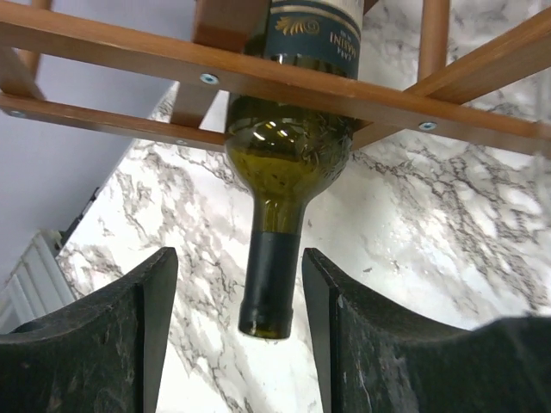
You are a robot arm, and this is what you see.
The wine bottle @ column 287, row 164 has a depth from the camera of 19.6 centimeters.
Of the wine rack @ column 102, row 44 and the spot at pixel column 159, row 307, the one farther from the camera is the wine rack @ column 102, row 44.
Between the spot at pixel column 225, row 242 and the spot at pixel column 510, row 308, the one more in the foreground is the spot at pixel column 510, row 308.
